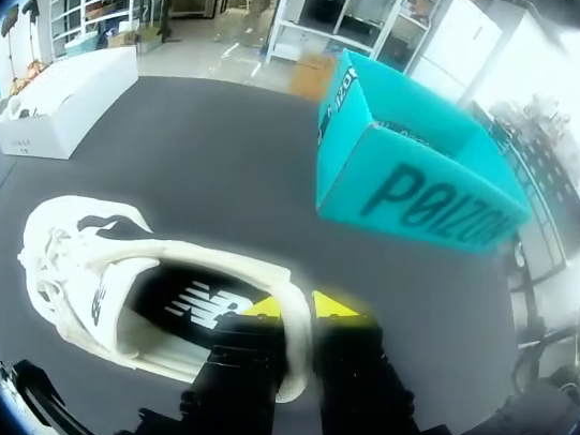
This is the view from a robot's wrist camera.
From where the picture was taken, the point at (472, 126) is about 397 millimetres away.
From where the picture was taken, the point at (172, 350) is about 135 millimetres away.
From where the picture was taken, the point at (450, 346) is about 241 millimetres away.
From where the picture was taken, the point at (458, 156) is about 474 millimetres away.
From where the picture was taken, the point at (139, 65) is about 1817 millimetres away.
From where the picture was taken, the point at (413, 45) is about 1791 millimetres away.
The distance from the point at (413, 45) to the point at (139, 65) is 3296 millimetres.
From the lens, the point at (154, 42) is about 2015 millimetres away.
